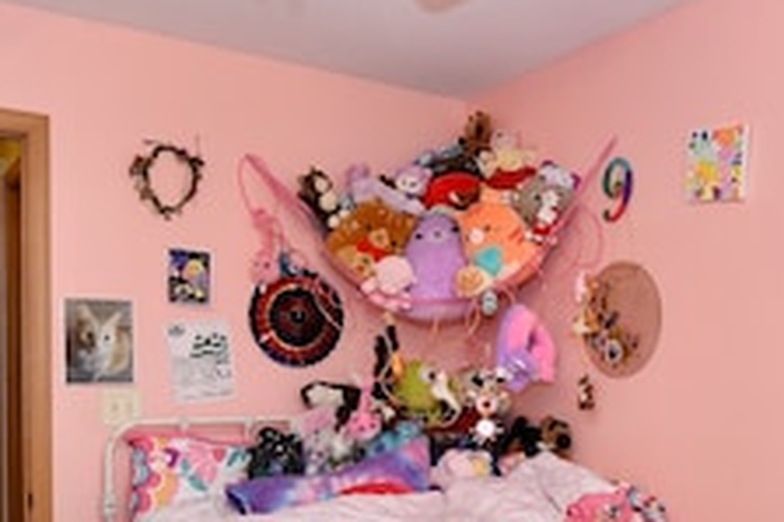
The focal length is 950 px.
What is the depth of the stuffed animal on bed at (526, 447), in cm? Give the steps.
Edge pixels: (491, 450), (571, 430)
True span: about 30.8 cm
Apparent span = sqrt((571 - 491)^2 + (450 - 430)^2) = 82 px
Distance = focal length * true span / apparent span = 950 * 30.8 / 82 = 356.8 cm
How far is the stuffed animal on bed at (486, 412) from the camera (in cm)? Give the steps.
Edge pixels: (487, 368), (485, 446)
True span: about 29.2 cm
Apparent span = sqrt((487 - 485)^2 + (446 - 368)^2) = 78 px
Distance = focal length * true span / apparent span = 950 * 29.2 / 78 = 355.6 cm
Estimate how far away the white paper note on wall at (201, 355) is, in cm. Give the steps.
Edge pixels: (201, 319), (201, 401)
True span: about 29.2 cm
Apparent span = 401 - 319 = 82 px
Distance = focal length * true span / apparent span = 950 * 29.2 / 82 = 338.3 cm
